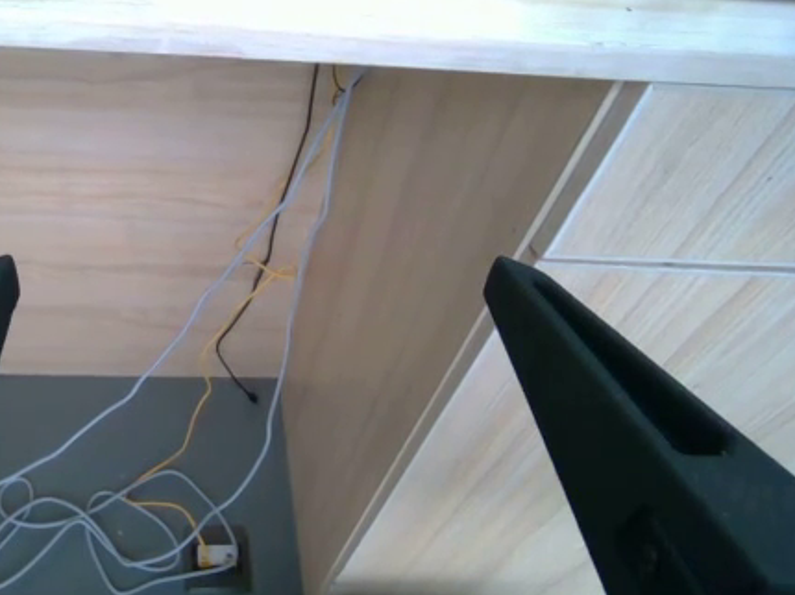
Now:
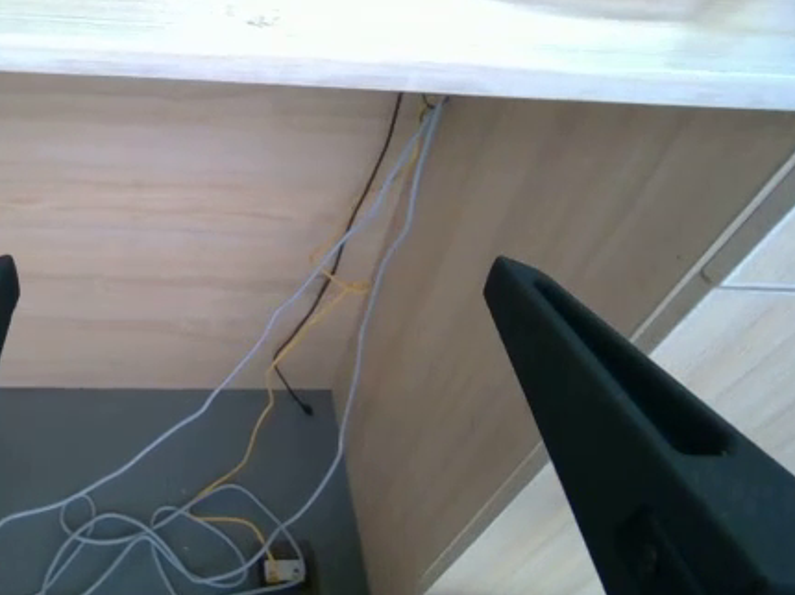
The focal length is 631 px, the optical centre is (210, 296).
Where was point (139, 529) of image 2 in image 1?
[75, 513]
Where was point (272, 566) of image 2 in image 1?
[204, 550]
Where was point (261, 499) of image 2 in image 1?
[198, 485]
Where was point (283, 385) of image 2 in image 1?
[227, 373]
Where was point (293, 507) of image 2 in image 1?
[226, 492]
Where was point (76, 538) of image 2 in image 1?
[12, 522]
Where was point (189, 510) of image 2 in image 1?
[126, 495]
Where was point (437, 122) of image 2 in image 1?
[347, 105]
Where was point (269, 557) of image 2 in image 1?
[200, 541]
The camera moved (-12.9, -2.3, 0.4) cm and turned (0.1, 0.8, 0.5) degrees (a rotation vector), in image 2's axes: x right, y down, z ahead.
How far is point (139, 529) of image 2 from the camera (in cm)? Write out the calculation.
Same point in image 1: (75, 513)
Lens distortion: small
Corrected for the turn = (75, 513) rotated by (-0.1, -0.8, -0.5) degrees = (68, 516)
Parallax in x = 68 - 139 = -71 px
Pixels from centre = 68 - 210 = -142 px
Depth = (focal length × move right - pixels from centre × move ahead) / parallax = (631 × (-12.9) - (-142) × 0.4) / (-71) = (-8139.9 - (-56.8)) / (-71) = -8083.1 / (-71) = 113.8 cm
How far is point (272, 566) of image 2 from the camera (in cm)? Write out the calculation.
Same point in image 1: (204, 550)
Lens distortion: small
Corrected for the turn = (204, 550) rotated by (-0.1, -0.8, -0.5) degrees = (197, 551)
Parallax in x = 197 - 272 = -75 px
Pixels from centre = 197 - 210 = -13 px
Depth = (focal length × move right - pixels from centre × move ahead) / parallax = (631 × (-12.9) - (-13) × 0.4) / (-75) = (-8139.9 - (-5.2)) / (-75) = -8134.7 / (-75) = 108.5 cm
